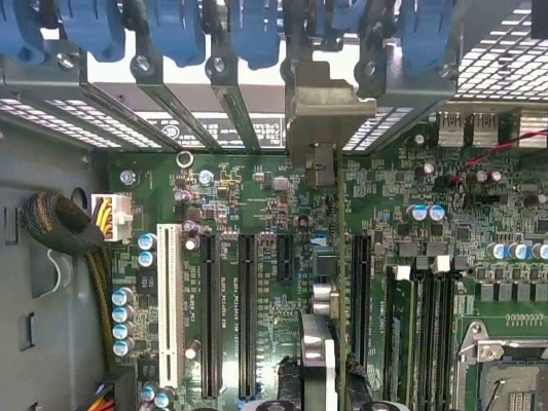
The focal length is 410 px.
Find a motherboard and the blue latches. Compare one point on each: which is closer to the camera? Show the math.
Motherboard: pixel (230, 196), depth: about 21.9 cm
Blue latches: pixel (179, 31), depth: about 9.5 cm
Depths: 9.5 < 21.9
Answer: blue latches
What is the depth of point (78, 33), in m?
0.095
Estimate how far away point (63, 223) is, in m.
0.164
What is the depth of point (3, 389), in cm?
14.8
